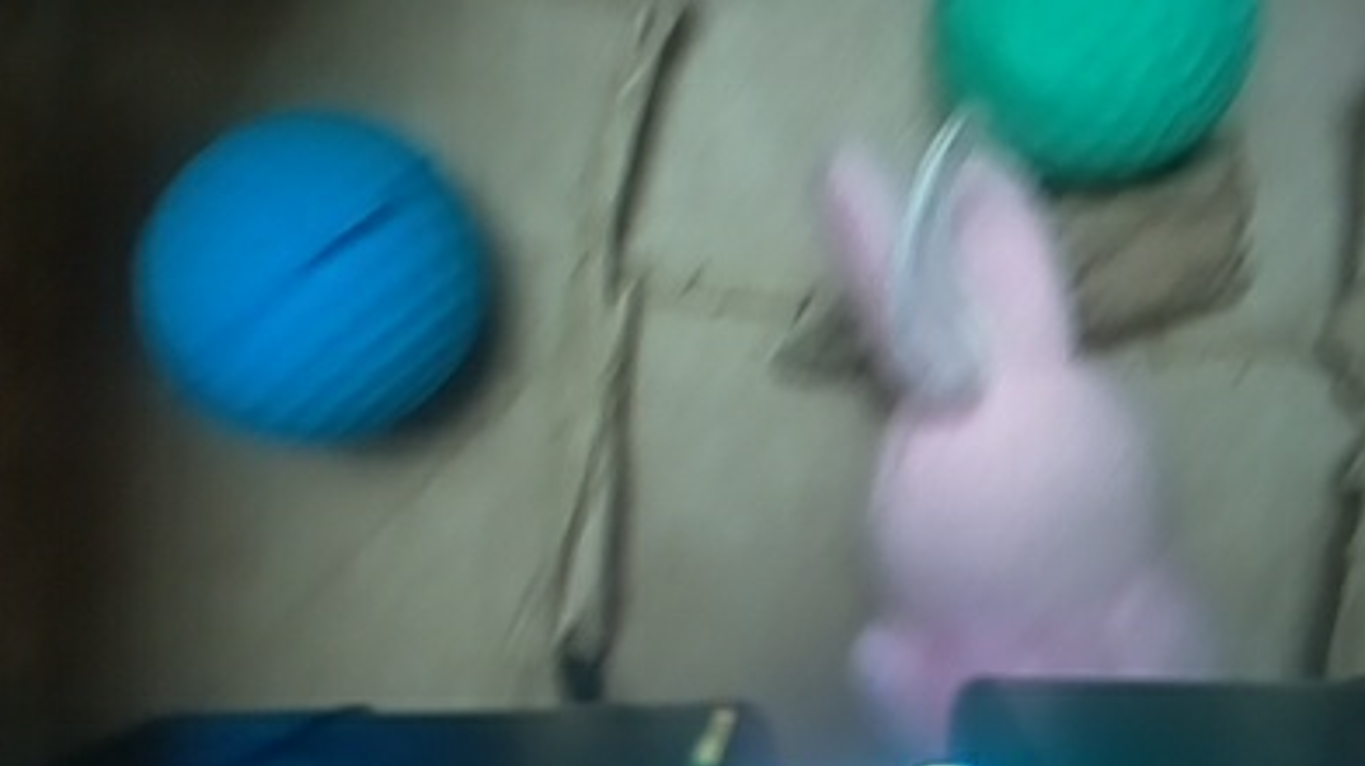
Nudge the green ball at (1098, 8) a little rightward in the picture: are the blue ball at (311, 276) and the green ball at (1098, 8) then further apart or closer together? Further apart.
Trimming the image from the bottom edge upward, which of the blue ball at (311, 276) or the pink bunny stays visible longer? The blue ball.
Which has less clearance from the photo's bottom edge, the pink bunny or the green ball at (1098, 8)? The pink bunny.
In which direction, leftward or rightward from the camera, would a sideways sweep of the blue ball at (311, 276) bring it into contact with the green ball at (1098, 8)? Rightward.
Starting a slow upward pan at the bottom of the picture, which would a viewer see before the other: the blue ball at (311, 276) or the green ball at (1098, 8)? The blue ball.
